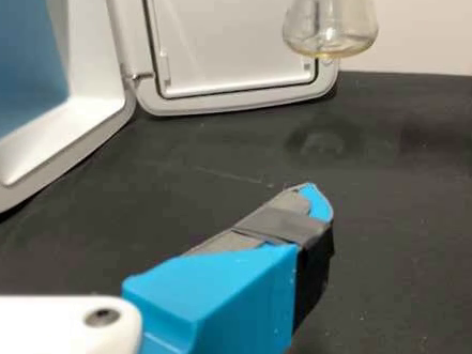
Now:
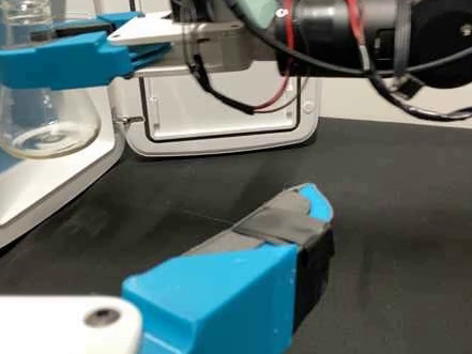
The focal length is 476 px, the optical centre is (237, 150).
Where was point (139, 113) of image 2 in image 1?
[149, 69]
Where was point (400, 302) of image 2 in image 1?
[428, 260]
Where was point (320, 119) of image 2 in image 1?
[340, 72]
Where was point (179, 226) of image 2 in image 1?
[192, 184]
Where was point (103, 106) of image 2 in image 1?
[112, 62]
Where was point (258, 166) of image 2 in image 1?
[274, 123]
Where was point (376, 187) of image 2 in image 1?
[400, 142]
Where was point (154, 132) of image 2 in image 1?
[165, 88]
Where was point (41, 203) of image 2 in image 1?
[49, 163]
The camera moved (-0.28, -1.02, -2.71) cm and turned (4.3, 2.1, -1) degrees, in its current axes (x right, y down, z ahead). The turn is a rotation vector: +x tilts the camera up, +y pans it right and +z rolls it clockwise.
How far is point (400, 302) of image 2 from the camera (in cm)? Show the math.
Match in image 1: (428, 260)
Lens distortion: small
Without the rotation = (428, 260) rotated by (-4.3, -2.1, 1) degrees = (409, 300)
Parallax in x = 409 - 400 = 9 px, too small to triangulate
Depth by eye ≈ 38.0 cm
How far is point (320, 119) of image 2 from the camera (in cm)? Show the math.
Match in image 1: (340, 72)
Lens distortion: small
Without the rotation = (340, 72) rotated by (-4.3, -2.1, 1) degrees = (322, 110)
Parallax in y = 110 - 119 = -9 px, too small to triangulate
Depth by eye ≈ 78.7 cm
